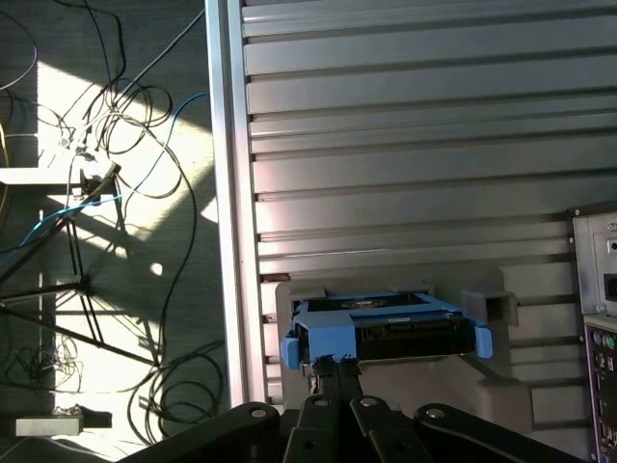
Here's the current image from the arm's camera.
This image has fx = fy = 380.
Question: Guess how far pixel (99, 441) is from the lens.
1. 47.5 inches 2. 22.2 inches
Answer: 1

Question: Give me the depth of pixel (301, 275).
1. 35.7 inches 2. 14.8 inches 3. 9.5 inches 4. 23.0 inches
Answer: 2

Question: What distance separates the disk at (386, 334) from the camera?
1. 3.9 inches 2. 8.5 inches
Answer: 2

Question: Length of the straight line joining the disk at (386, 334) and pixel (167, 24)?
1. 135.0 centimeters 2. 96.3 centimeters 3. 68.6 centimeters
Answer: 1

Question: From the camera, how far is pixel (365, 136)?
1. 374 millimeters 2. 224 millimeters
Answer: 1

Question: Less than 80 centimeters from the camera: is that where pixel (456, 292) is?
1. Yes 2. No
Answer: 1

